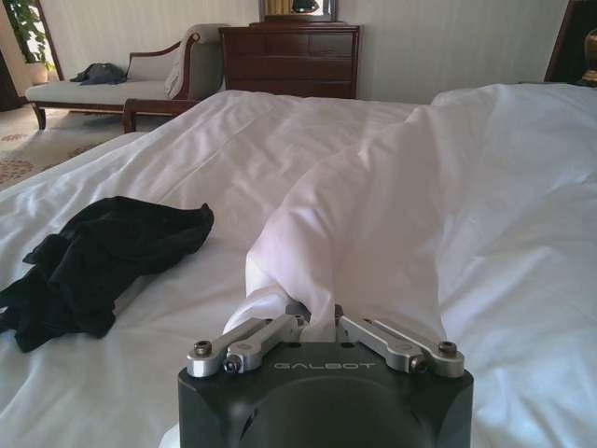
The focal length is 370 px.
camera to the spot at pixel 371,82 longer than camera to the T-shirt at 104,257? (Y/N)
Y
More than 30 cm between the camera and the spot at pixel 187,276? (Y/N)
Y
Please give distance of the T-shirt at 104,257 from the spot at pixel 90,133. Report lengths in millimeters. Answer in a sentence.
Measured in 3D, the distance from the T-shirt at 104,257 to the spot at pixel 90,133 is 3541 mm.
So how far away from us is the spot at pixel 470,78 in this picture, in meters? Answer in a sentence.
The range from the camera to the spot at pixel 470,78 is 3.204 m.
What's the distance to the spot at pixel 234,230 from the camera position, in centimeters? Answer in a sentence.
The spot at pixel 234,230 lies at roughly 66.2 cm from the camera.
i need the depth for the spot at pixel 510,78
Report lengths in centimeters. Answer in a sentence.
Relative to the camera, the spot at pixel 510,78 sits at a depth of 308.5 cm.
